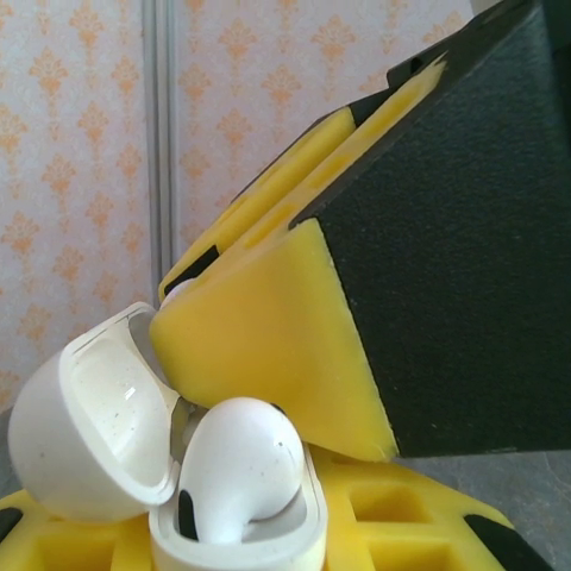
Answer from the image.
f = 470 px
Say someone nudges the white charging case near 91,443 straight toward the middle of the picture. Would it slide left or right? Answer in JSON.

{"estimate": "right"}

If the image centre were the origin and the x-axis pointed left, would the white charging case near 91,443's x value be negative or positive? Answer in JSON.

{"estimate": "positive"}

